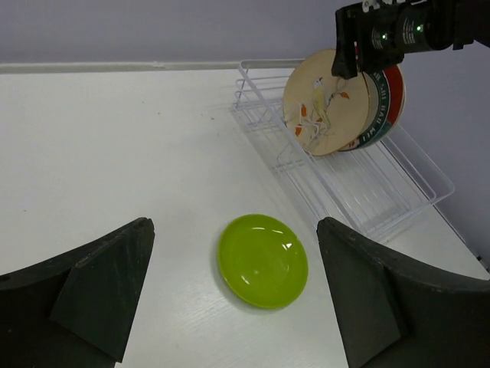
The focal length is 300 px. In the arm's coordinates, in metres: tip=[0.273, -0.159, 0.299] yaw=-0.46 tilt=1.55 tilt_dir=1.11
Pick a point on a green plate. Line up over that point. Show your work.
Green plate: pixel (262, 262)
Spot straight below the gripper: (161, 337)
Offset right in the image ~ 0.139 m
Offset up in the image ~ 0.118 m
Image right, in the arm's axes = (cos(yaw), sin(yaw)) = (cos(-0.46), sin(-0.46)) = (0.896, -0.444)
Image up, in the arm's axes = (-sin(yaw), cos(yaw)) = (0.444, 0.896)
Move = offset right * image right + offset up * image up = 0.139 * (0.896, -0.444) + 0.118 * (0.444, 0.896) = (0.177, 0.044) m
Target = tip + move = (0.273, -0.159) + (0.177, 0.044) = (0.450, -0.115) m
Length of the move = sqrt(0.177**2 + 0.044**2) = 0.182 m
Lined up already (within 0.02 m)? 0.182 >= 0.02, so no
